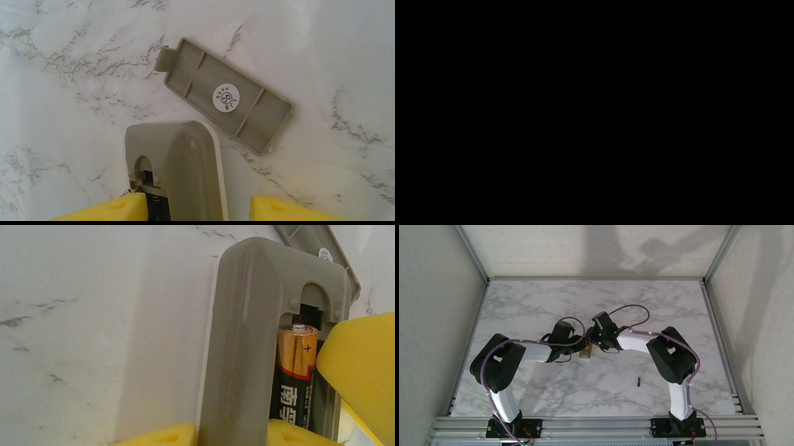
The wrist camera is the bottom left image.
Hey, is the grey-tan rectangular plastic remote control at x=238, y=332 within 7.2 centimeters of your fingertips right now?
Yes.
